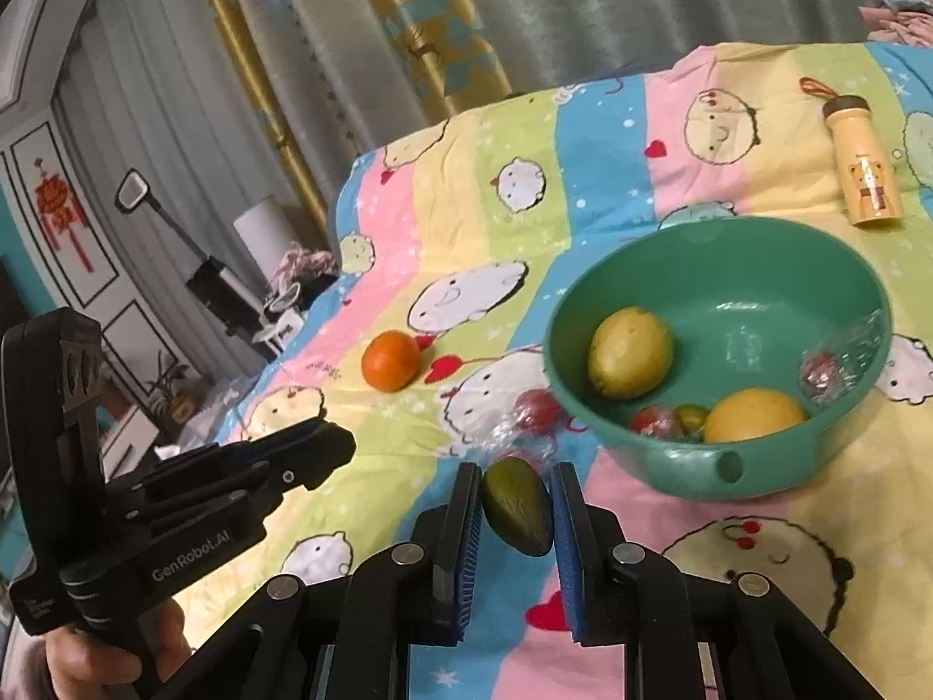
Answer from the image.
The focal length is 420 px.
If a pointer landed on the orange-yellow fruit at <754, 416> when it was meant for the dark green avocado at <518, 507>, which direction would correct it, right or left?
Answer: Left
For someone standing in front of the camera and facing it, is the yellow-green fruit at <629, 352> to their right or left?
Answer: Left
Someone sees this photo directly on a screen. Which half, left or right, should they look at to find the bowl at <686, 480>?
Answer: Right
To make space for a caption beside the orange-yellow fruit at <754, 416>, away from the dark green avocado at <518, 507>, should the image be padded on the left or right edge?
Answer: Right
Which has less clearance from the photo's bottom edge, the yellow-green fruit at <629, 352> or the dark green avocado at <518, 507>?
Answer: The dark green avocado
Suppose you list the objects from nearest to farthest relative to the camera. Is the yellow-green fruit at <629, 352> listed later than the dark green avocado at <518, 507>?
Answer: Yes
